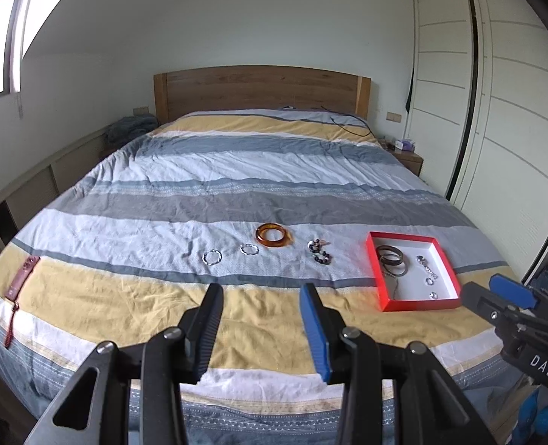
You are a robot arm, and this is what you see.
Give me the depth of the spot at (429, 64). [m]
1.323 m.
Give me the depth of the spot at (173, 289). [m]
0.394 m.
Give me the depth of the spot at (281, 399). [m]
0.246 m.
